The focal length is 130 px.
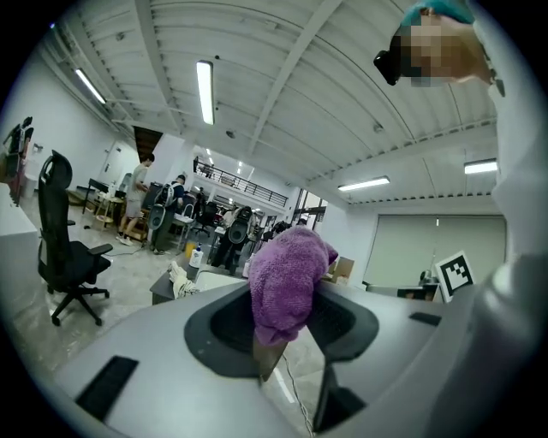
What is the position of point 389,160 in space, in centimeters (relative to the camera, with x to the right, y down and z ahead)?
(179.3, -93.7, 158.2)

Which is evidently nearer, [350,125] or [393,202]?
[350,125]

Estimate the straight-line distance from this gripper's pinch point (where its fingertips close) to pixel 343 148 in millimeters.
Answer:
2562

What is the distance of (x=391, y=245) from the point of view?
2.840 m

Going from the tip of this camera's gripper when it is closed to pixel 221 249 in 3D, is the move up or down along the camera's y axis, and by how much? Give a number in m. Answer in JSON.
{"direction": "down", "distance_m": 0.549}

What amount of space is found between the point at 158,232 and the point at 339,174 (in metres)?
3.909

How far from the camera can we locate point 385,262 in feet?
9.396

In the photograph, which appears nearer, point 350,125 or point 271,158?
point 350,125

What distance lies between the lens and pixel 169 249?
7.518 feet

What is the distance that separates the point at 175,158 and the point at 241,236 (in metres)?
2.516

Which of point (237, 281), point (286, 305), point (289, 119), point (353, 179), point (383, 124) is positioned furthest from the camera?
point (353, 179)

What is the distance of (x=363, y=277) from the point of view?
10.777 ft

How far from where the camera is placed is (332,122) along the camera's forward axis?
1.548 meters

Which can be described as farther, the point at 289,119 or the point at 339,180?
the point at 339,180

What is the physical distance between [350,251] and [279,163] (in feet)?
11.606

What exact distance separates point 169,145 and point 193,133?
67.9 centimetres

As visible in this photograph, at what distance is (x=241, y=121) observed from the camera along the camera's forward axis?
204.5cm

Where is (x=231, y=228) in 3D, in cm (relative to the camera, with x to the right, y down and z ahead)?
(-82.1, 18.4, 226.8)

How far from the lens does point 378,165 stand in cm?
181.9

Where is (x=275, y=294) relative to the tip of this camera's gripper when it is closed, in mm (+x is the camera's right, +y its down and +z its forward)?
(-9, -10, -43)

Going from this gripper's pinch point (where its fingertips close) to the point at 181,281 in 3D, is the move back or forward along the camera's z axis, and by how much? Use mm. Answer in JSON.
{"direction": "forward", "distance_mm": 352}

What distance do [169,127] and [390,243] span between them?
6.640 metres

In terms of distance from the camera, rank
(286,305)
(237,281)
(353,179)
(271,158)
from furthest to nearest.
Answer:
(271,158) → (353,179) → (237,281) → (286,305)

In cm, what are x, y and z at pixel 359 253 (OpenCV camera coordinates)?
(257.1, 109.6, 359.0)

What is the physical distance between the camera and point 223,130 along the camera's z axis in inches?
94.96

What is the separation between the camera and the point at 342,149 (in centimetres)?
201.7

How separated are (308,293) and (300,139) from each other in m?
2.623
